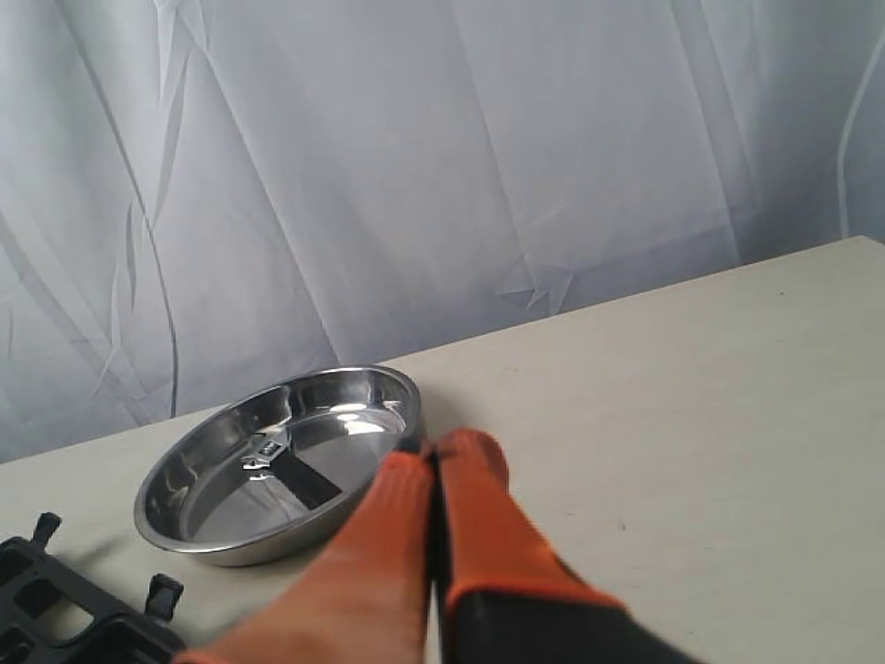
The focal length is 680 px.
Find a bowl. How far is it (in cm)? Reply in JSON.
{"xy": [274, 471], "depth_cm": 57.4}
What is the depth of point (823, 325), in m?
0.53
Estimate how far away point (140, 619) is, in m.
0.42
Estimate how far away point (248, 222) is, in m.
0.73
